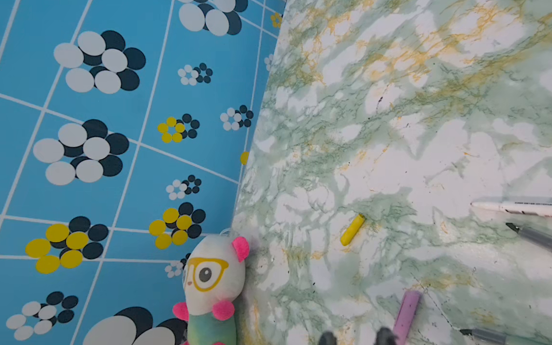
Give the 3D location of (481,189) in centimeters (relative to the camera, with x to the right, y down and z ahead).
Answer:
(19.1, 1.5, 27.0)

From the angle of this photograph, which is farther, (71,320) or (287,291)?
(71,320)

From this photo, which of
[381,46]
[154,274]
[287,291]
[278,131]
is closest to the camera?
[381,46]

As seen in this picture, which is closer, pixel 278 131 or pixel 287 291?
pixel 287 291

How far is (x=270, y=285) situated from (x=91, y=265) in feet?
1.028

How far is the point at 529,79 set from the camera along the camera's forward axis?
252 millimetres

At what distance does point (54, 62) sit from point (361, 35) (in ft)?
1.501

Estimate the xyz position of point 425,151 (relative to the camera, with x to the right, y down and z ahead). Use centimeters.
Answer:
(16.4, -2.1, 32.7)

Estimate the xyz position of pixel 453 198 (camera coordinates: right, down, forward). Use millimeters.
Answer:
(175, 24, 291)

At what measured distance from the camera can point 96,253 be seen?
61.5 centimetres

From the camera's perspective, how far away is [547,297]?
0.213 metres

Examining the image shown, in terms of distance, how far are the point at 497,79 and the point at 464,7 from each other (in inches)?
3.91

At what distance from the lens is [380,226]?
0.356 metres

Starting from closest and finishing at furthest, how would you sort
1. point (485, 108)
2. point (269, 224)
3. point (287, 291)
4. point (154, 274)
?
1. point (485, 108)
2. point (287, 291)
3. point (269, 224)
4. point (154, 274)

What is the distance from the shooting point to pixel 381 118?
388 mm

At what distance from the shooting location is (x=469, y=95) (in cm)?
29.7

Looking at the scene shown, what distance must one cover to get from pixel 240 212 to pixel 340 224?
0.262 m

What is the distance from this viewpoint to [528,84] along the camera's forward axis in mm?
252

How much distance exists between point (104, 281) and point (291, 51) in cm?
49.7

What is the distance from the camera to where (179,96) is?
652mm

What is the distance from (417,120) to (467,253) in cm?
14.5

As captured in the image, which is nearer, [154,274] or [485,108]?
[485,108]

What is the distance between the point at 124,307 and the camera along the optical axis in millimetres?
648
